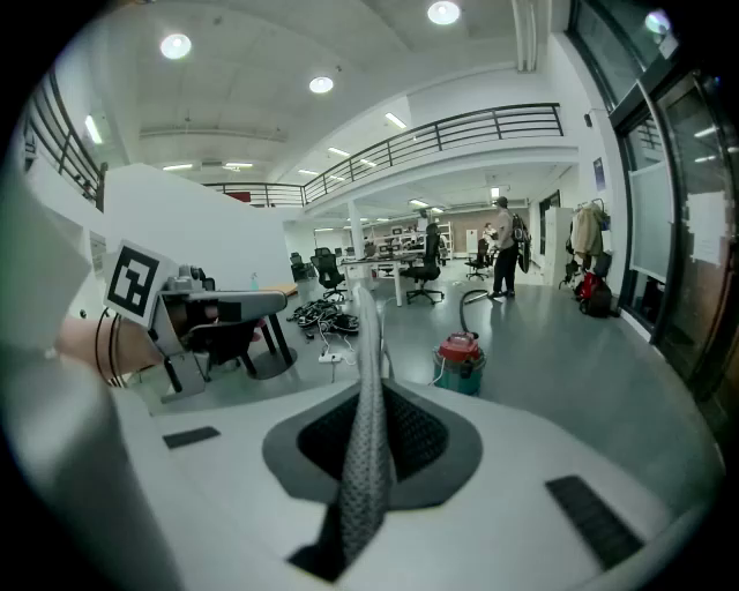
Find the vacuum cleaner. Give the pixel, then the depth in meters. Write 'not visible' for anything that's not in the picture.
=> (458, 360), 0.86m
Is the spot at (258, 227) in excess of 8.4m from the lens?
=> Nope.
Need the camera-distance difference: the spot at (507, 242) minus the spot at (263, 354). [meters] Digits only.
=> 0.28
